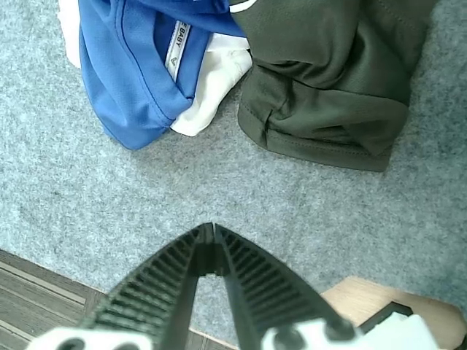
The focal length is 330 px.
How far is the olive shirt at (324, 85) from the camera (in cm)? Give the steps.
True span ≈ 10.5 cm
Edges: (244, 85), (409, 85)
Apparent span = 409 - 244 = 165 px
Distance from the camera = focal length * true span / apparent span = 330 * 10.5 / 165 = 21.0 cm
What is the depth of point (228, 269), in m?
0.106
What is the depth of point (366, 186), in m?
0.233
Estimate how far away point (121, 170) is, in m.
0.286
